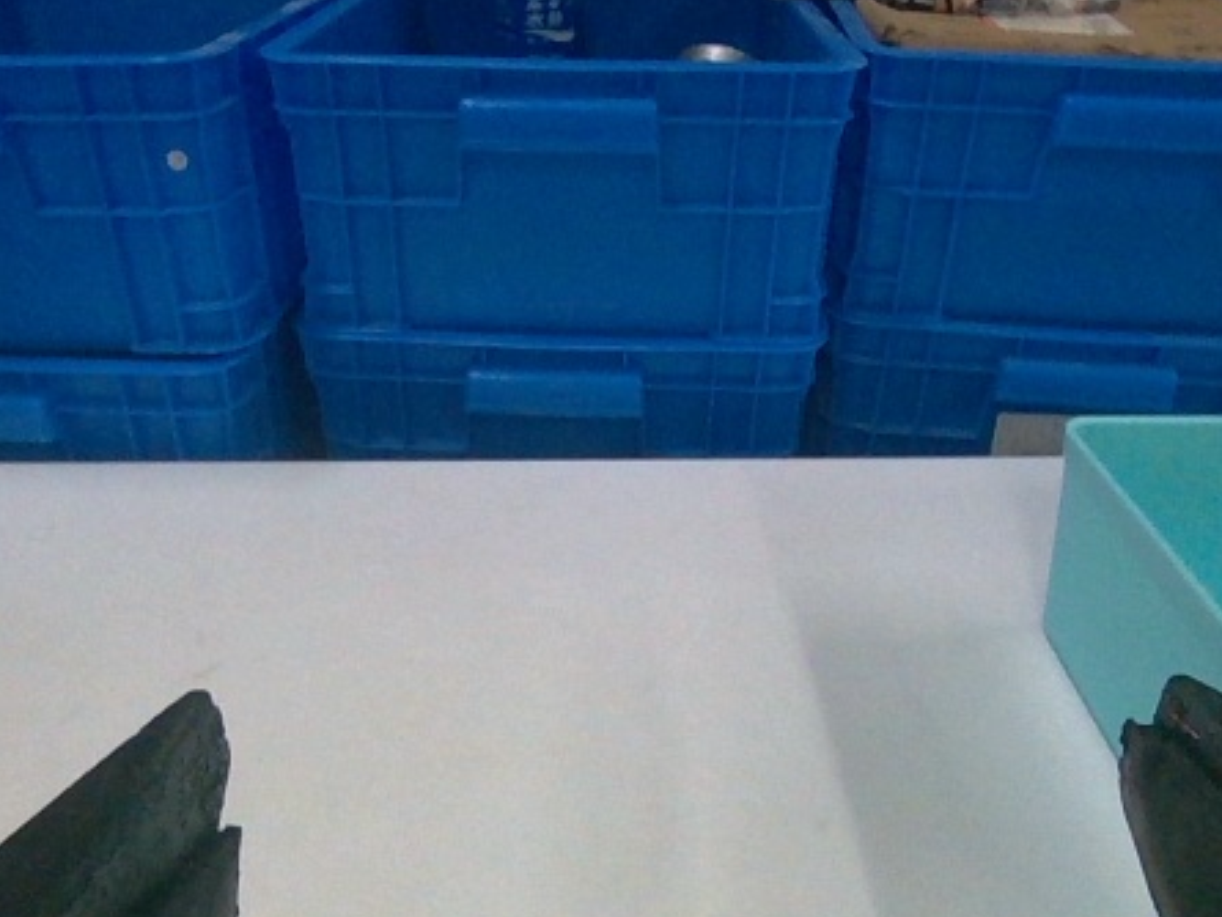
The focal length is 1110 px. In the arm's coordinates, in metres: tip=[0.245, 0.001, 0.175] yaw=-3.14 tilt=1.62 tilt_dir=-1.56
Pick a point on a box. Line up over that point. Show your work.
Box: at (1160, 566)
Going straight down, the gripper lands: below the image
Offset right in the image ≈ 0.185 m
Offset up in the image ≈ 0.240 m
Image right, in the arm's axes = (cos(yaw), sin(yaw)) = (cos(-3.14), sin(-3.14)) = (-1.000, -0.002)
Image up, in the arm's axes = (-sin(yaw), cos(yaw)) = (0.002, -1.000)
Move = offset right · image right + offset up · image up = 0.185 · (-1.000, -0.002) + 0.240 · (0.002, -1.000) = (-0.185, -0.240) m
Goal = tip + move = (0.245, 0.001) + (-0.185, -0.240) = (0.060, -0.239) m
Length of the move = √((-0.185)² + (-0.240)²) = 0.303 m
Lined up to begin with (within 0.02 m)? 0.303 ≥ 0.02, so no
